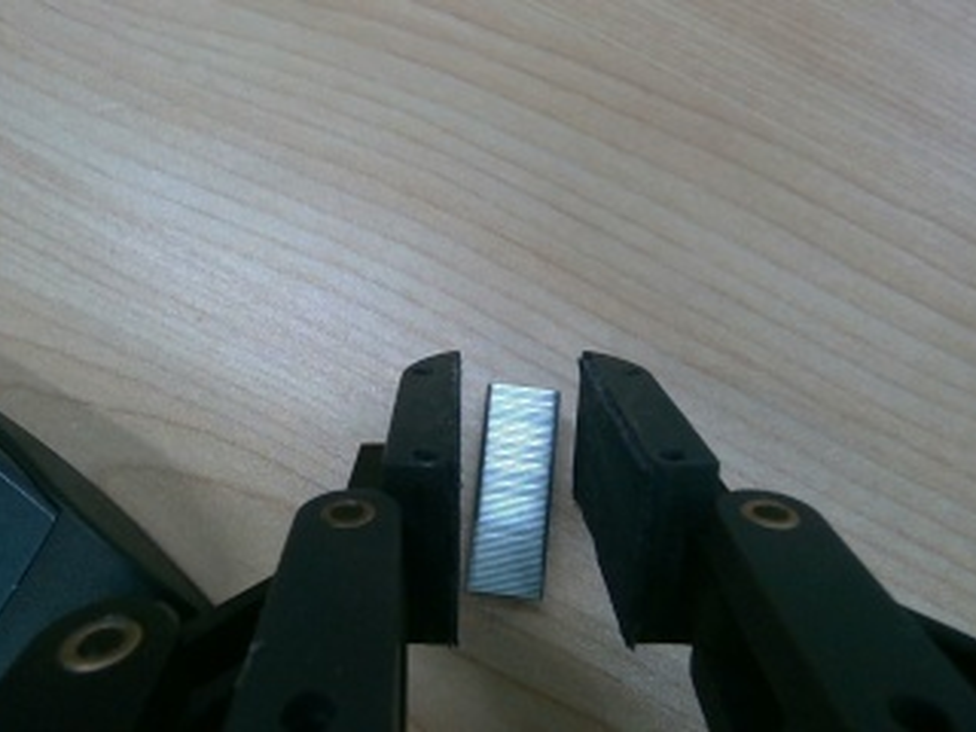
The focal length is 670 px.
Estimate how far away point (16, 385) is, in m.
0.124
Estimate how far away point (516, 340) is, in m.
0.128
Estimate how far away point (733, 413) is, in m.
0.125
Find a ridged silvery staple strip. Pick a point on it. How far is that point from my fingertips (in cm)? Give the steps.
Where the fingertips would meet: at (518, 404), depth ≈ 11.2 cm
Ridged silvery staple strip: at (513, 498), depth ≈ 11.0 cm
Forward = object depth - fingertip depth = 11.0 - 11.2 = -0.2 cm
Right of the fingertips ≈ -0.1 cm
Down from the fingertips ≈ 1.6 cm
Total distance = √(forward² + right² + down²) = √((-0.2)² + (-0.1)² + 1.6²) = 1.6 cm
